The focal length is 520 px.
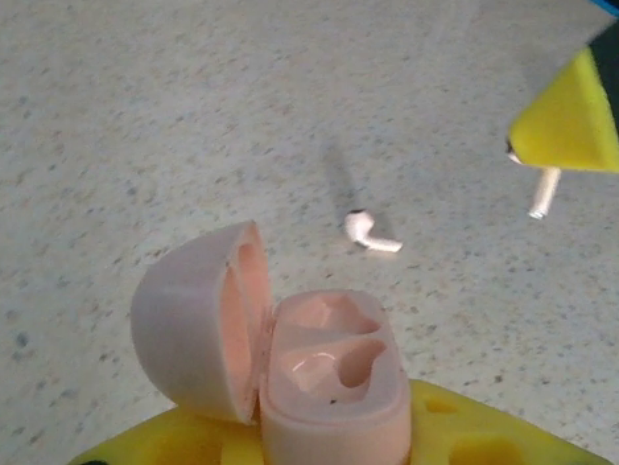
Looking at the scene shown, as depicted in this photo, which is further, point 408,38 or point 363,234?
point 408,38

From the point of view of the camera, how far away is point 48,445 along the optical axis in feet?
0.567

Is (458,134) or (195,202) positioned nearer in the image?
(195,202)

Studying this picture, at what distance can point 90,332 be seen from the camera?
201 mm

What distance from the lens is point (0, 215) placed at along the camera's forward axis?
0.225 meters

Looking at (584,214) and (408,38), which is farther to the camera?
(408,38)

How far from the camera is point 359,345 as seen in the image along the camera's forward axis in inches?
3.09

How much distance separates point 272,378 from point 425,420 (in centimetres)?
2.2

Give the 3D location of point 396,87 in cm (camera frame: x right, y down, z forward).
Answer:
(6.4, -10.6, 37.4)

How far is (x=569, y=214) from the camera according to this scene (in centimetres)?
32.4

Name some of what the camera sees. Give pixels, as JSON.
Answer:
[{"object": "pink case", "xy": [329, 394]}]

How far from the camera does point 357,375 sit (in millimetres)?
78

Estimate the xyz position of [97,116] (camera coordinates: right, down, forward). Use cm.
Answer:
(-11.4, -6.2, 27.9)

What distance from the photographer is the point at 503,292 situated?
0.266 meters

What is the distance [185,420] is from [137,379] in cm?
13.2

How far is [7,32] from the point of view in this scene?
30.8 centimetres

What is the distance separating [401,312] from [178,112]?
0.169 m

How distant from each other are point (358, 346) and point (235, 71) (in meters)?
0.291
